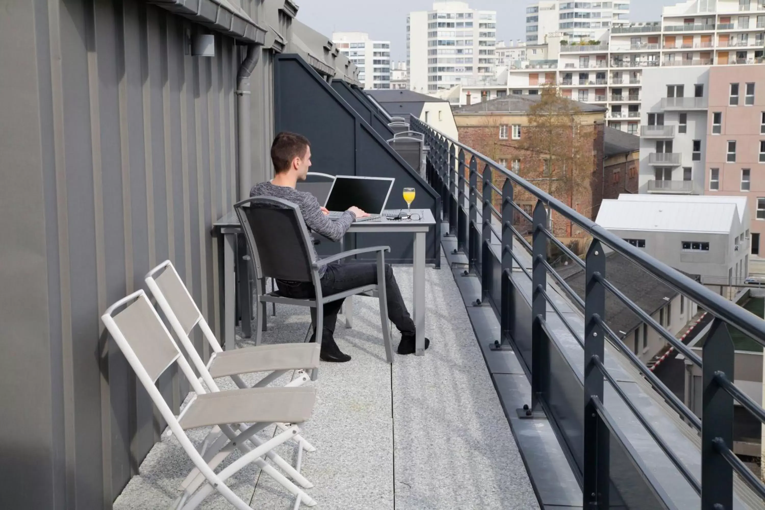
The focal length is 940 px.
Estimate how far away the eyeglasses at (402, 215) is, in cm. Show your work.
Endpoints: (384, 215), (420, 215)
Actual size ≈ 23.8 cm
Apparent size = 420 - 384 = 36 px
Distance from the camera = focal length * actual size / apparent size = 940 * 23.8 / 36 = 621.4 cm
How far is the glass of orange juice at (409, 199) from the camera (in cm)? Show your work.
Endpoints: (409, 187), (409, 213)
Actual size ≈ 17.5 cm
Apparent size = 213 - 187 = 26 px
Distance from the camera = focal length * actual size / apparent size = 940 * 17.5 / 26 = 632.7 cm
